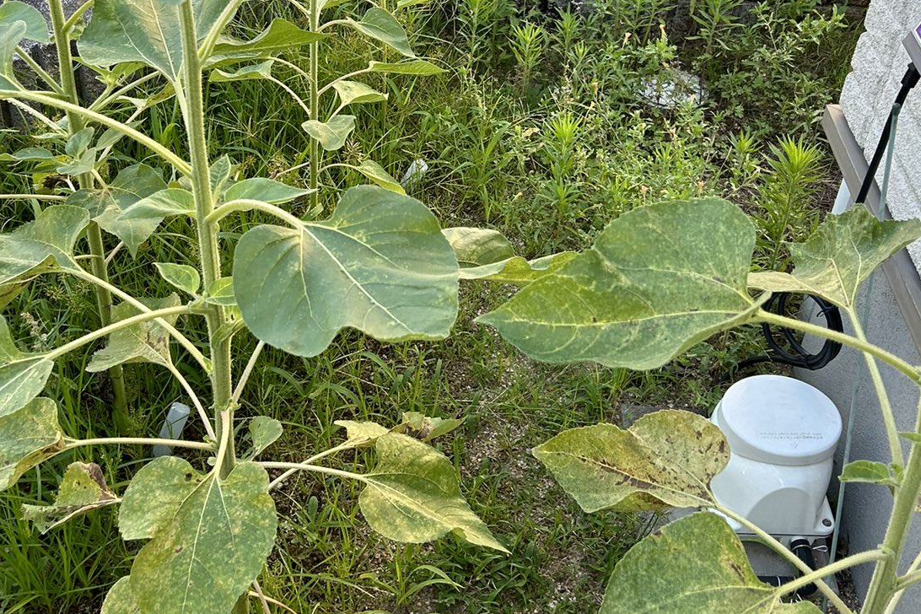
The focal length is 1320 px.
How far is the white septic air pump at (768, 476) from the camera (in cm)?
244.1
